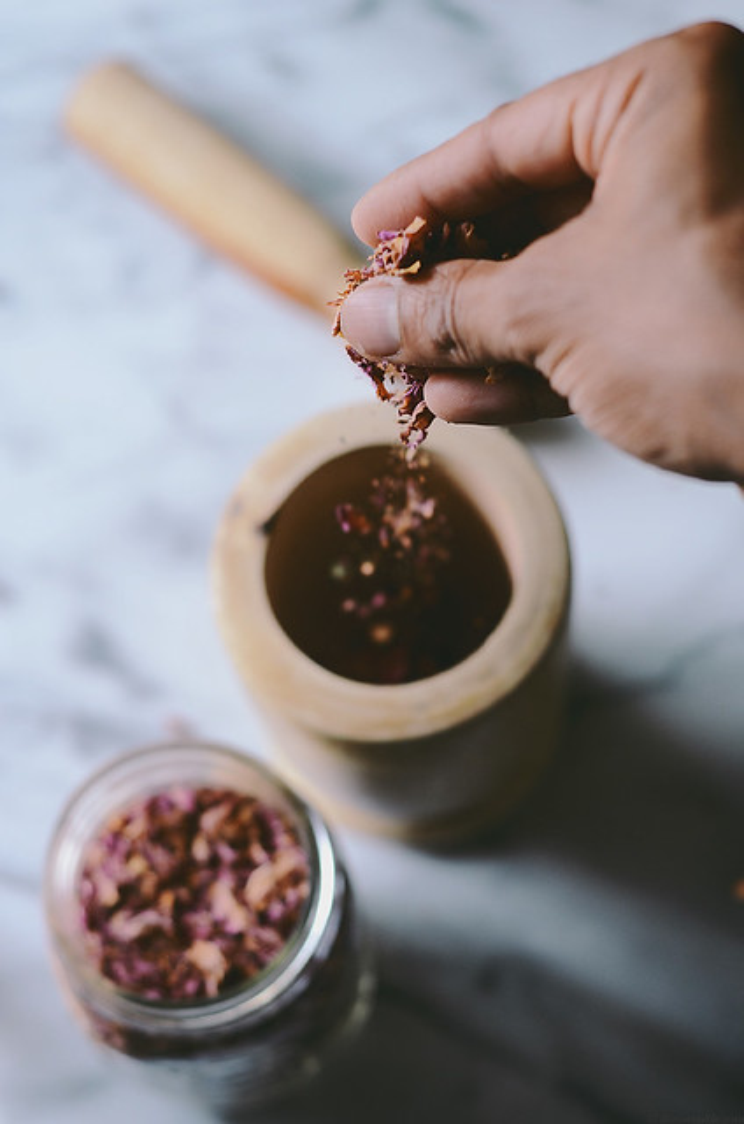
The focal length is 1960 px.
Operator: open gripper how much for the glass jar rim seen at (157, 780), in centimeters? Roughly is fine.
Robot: 7 centimeters
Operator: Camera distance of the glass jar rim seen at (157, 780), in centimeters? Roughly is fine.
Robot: 51 centimeters
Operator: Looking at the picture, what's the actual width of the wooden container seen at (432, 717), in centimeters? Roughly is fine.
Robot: 10 centimeters
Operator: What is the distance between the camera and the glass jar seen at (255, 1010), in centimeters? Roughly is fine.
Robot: 46 centimeters
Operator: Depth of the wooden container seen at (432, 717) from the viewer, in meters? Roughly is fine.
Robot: 0.45 meters
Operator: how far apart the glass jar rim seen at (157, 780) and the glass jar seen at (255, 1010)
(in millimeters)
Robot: 73 millimeters
